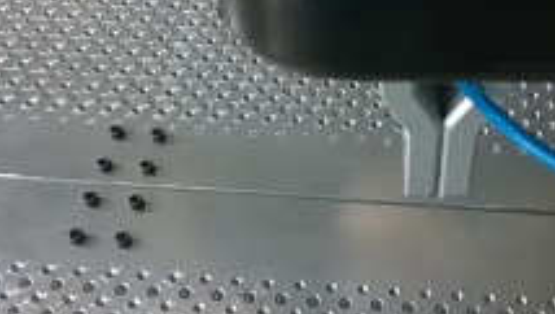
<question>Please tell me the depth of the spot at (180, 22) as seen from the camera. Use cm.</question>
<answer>roughly 66.9 cm</answer>
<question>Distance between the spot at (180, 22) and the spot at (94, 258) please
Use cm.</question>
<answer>roughly 22.9 cm</answer>
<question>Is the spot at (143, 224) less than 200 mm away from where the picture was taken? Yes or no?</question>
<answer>no</answer>
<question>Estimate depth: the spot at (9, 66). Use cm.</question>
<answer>roughly 64.9 cm</answer>
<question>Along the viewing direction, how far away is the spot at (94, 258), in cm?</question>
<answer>roughly 52.9 cm</answer>
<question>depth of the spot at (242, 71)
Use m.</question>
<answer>roughly 0.627 m</answer>
